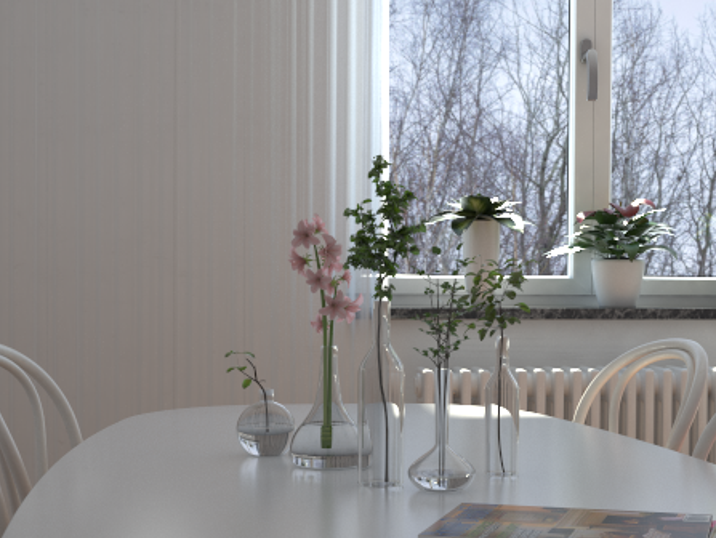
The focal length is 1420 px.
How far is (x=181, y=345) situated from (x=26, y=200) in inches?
21.0

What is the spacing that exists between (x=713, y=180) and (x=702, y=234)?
0.55 feet

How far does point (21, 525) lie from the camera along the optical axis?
4.99 ft

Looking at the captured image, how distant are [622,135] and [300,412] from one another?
1.88 m

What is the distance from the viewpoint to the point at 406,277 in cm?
407

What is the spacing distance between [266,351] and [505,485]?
78.7 inches

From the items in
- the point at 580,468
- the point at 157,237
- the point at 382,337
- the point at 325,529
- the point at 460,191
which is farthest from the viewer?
the point at 460,191

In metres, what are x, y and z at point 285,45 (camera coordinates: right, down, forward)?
(-0.19, -0.58, 3.72)

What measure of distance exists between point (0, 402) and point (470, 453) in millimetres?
1893

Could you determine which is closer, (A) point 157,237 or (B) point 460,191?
(A) point 157,237

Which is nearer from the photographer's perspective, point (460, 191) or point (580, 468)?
point (580, 468)

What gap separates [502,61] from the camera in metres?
4.14

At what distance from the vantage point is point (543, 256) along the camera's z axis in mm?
4155

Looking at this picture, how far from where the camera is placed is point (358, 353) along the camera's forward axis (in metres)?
3.75

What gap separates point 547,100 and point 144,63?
1.20 meters

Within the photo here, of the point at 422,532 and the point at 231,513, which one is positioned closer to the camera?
the point at 422,532

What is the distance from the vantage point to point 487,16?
13.5 ft

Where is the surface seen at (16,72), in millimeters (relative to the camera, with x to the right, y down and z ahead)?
(-854, -492, 3635)

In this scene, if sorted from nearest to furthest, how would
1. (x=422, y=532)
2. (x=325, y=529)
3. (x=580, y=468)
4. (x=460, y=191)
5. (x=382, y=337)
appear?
(x=422, y=532)
(x=325, y=529)
(x=382, y=337)
(x=580, y=468)
(x=460, y=191)

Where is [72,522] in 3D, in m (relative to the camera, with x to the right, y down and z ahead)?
(-0.30, 0.27, 1.54)

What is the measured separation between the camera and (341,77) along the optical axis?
12.3 ft

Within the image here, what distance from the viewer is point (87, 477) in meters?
1.86

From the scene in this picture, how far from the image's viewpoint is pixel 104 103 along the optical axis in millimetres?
3663
